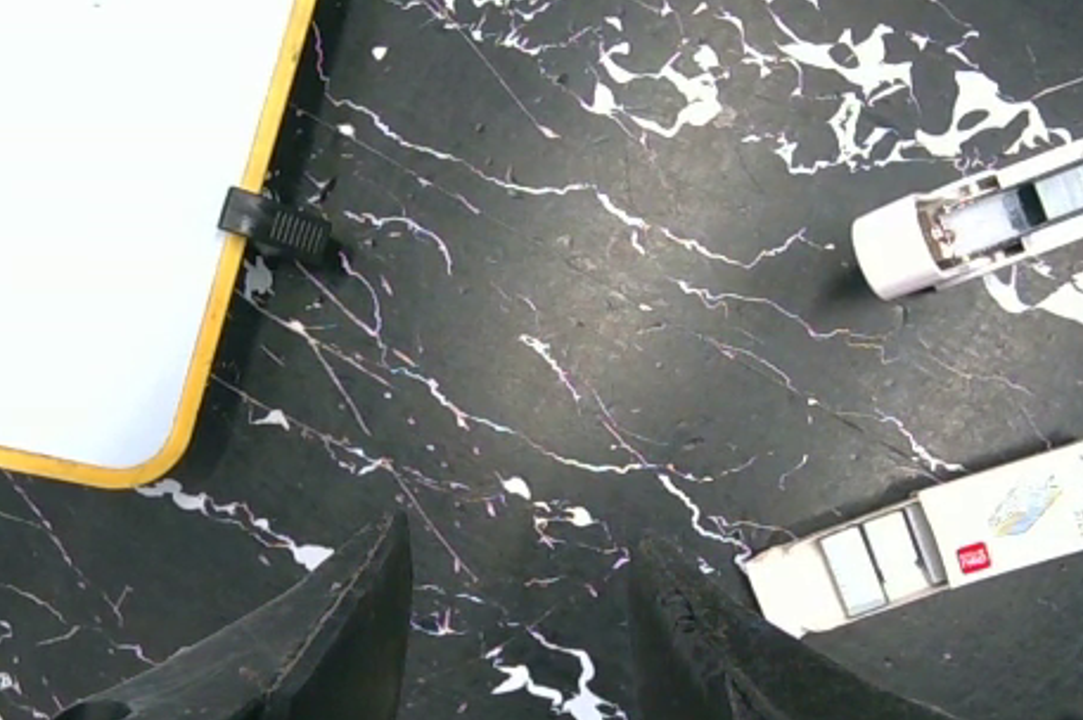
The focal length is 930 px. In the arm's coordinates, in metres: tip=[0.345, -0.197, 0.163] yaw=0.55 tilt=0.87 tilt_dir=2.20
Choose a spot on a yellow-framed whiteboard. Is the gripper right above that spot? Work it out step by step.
Yellow-framed whiteboard: pixel (29, 48)
Where the gripper would land: (562, 488)
Gap right in the image ≈ -0.139 m
Gap up in the image ≈ 0.119 m
Image right, in the arm's axes = (cos(yaw), sin(yaw)) = (cos(0.55), sin(0.55)) = (0.853, 0.523)
Image up, in the arm's axes = (-sin(yaw), cos(yaw)) = (-0.523, 0.853)
Move = gap right × image right + gap up × image up = -0.139 × (0.853, 0.523) + 0.119 × (-0.523, 0.853) = (-0.181, 0.029) m
Goal = tip + move = (0.345, -0.197) + (-0.181, 0.029) = (0.164, -0.168) m
Distance to move = √((-0.181)² + 0.029²) = 0.183 m
Lined up (within 0.02 m)? 0.183 ≥ 0.02, so no
